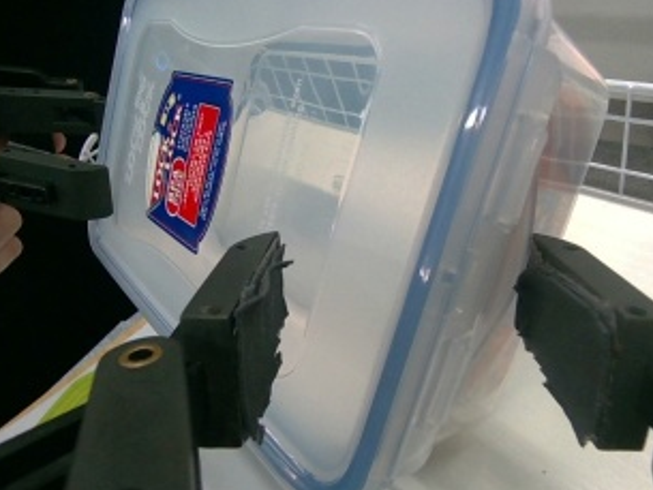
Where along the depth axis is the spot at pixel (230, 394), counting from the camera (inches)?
Its depth is about 3.0 inches.

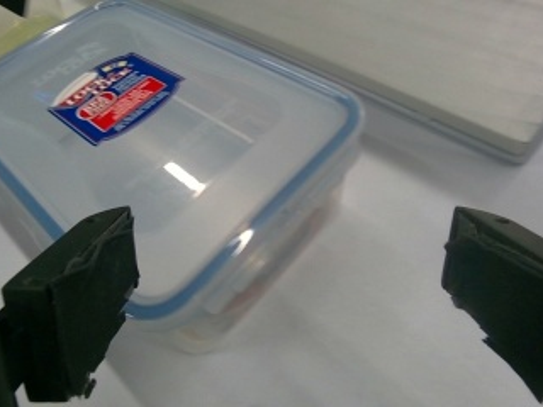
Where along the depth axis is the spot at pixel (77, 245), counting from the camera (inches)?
Its depth is about 2.8 inches.

